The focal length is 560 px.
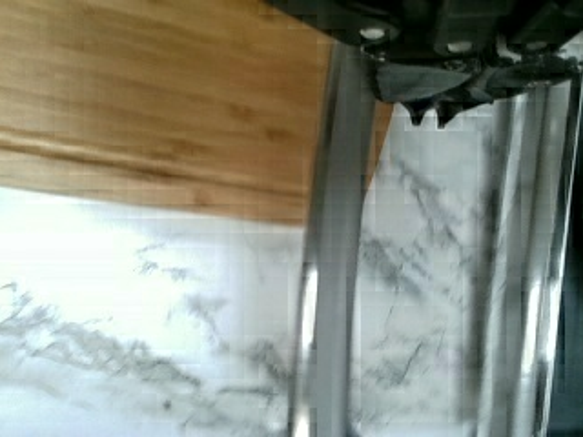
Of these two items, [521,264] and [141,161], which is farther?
[521,264]

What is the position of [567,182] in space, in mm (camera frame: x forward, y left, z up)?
(287, -145, 19)

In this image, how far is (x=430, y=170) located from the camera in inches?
12.59

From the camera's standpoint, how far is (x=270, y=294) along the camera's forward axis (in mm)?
293

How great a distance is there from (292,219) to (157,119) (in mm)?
78

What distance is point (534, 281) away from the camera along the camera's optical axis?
0.29 m

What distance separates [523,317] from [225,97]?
0.19 m

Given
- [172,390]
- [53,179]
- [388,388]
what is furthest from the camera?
[388,388]

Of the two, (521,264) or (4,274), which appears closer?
(4,274)

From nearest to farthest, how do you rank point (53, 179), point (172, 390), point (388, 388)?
point (53, 179) < point (172, 390) < point (388, 388)

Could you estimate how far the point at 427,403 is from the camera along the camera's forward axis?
318 mm

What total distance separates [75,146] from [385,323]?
0.18m

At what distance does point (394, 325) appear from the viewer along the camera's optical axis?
31.3 cm

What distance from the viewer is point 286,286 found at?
29.5cm

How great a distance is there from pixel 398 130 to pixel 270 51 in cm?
8.7

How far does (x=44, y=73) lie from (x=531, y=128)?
244 mm

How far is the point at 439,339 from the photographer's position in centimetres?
32.1

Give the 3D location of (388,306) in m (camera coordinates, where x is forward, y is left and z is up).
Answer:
(0.312, -0.055, -0.050)

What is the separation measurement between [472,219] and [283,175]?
12.5 cm

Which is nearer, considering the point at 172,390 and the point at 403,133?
the point at 172,390

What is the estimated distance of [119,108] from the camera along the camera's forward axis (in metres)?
0.25

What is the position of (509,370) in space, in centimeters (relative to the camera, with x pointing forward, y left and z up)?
(29.5, -11.6, -8.2)

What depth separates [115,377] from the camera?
271 mm
